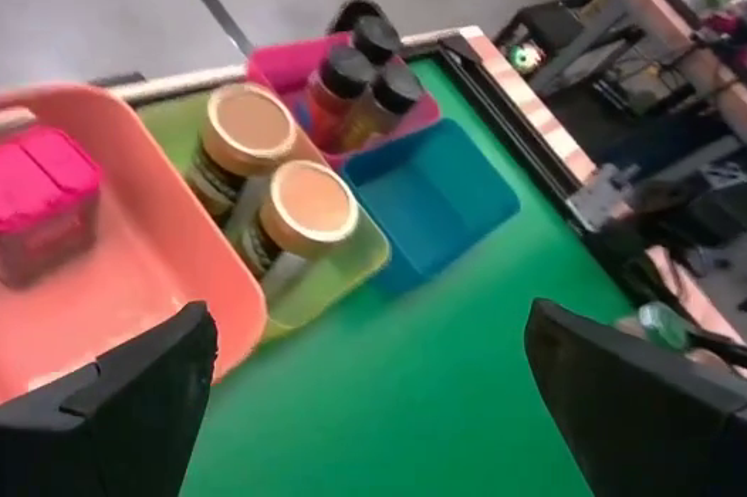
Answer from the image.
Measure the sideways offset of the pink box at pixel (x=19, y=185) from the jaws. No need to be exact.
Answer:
left by 17 cm
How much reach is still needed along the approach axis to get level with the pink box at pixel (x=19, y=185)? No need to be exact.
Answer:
about 14 cm
